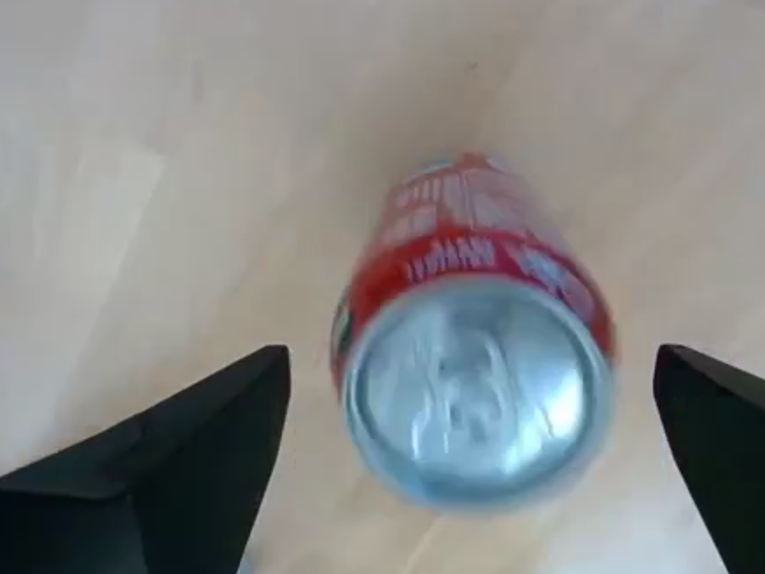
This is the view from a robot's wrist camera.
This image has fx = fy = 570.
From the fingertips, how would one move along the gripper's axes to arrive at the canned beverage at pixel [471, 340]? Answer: right by 0.0 inches, up by 0.2 inches, forward by 0.1 inches
